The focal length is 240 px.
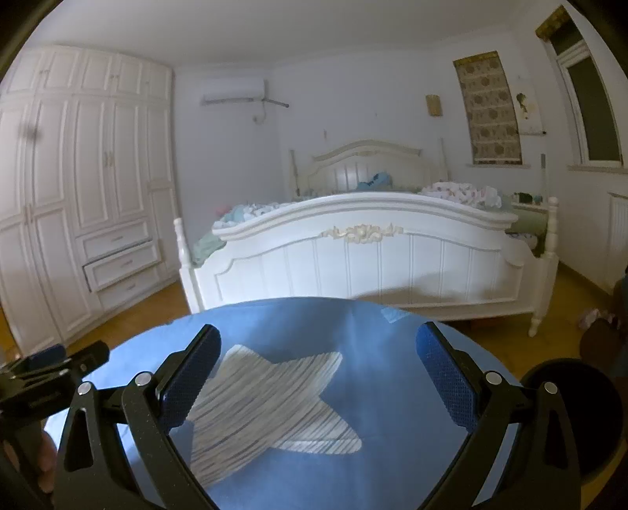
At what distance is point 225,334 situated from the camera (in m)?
0.339

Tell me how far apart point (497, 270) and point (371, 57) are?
9.926 ft

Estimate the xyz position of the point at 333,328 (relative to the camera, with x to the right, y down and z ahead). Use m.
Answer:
(0.026, 0.093, 0.335)

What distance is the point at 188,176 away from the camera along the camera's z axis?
2.418 meters

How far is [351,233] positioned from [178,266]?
219.6 centimetres

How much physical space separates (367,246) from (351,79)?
2712 mm

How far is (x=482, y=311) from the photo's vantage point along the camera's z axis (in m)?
0.928

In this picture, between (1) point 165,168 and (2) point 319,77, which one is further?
(2) point 319,77

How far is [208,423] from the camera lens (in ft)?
0.604

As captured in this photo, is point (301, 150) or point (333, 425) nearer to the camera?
point (333, 425)

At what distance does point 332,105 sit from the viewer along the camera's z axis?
2607mm

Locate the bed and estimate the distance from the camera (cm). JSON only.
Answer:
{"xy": [373, 251], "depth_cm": 96.6}

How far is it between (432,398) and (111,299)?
2327mm

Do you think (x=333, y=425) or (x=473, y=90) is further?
(x=473, y=90)

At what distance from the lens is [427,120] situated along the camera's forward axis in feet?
7.783

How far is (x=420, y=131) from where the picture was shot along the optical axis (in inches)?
96.37

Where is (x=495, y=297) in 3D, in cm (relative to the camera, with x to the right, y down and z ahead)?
(84.0, 16.1, 89.0)

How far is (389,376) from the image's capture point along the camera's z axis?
9.09 inches
